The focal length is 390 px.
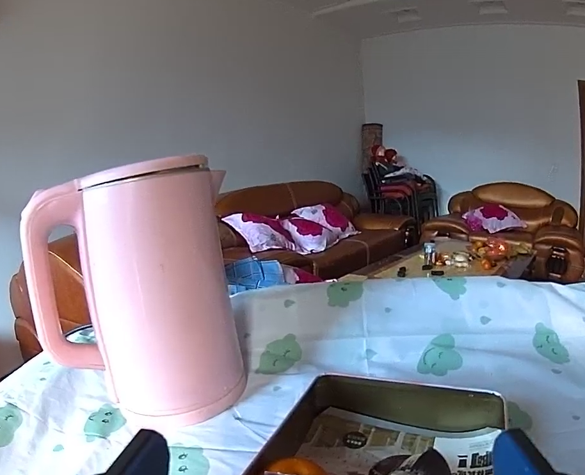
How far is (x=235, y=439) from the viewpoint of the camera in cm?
28.8

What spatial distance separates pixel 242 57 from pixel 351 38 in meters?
1.94

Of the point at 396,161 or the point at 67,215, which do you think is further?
the point at 396,161

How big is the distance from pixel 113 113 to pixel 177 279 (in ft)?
8.21

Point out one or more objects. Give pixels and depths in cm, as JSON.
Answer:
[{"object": "kettle", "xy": [147, 292], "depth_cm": 30.4}]

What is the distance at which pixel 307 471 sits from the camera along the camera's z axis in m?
0.20

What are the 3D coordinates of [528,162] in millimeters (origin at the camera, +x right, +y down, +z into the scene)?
(2485, -936, 3633)

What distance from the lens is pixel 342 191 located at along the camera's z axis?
4149mm

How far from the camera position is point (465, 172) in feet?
13.38

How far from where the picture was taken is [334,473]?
9.30 inches

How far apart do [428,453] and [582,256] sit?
3.42 meters

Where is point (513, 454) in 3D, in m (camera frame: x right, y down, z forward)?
(0.058, 0.055, 0.079)

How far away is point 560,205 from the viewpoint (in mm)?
3187

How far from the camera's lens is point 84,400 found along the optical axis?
347 mm

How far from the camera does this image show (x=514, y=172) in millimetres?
3741

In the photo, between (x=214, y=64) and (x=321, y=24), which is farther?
(x=321, y=24)

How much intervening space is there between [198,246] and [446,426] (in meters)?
0.25

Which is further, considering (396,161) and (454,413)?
(396,161)
